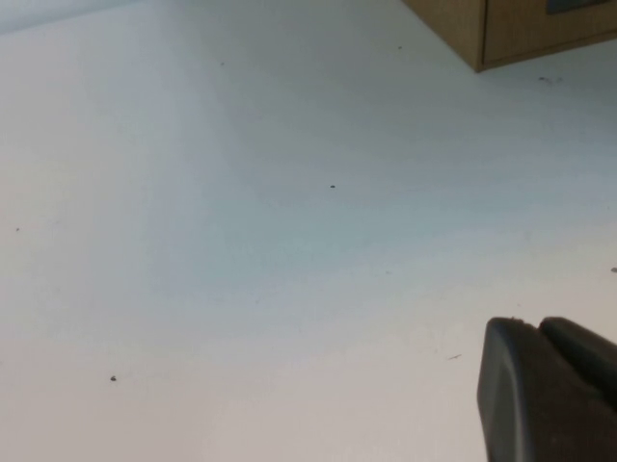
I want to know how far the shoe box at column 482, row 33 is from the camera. Depth: 40.5 cm.
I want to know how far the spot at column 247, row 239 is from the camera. Depth: 32.3 cm.
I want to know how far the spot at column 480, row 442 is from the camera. Depth: 22.3 cm.
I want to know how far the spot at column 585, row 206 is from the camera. Depth: 30.8 cm.
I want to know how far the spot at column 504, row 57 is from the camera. Depth: 42.0 cm.
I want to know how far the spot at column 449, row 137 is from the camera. Depth: 37.0 cm.
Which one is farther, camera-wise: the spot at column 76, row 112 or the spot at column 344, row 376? The spot at column 76, row 112, I'd say.
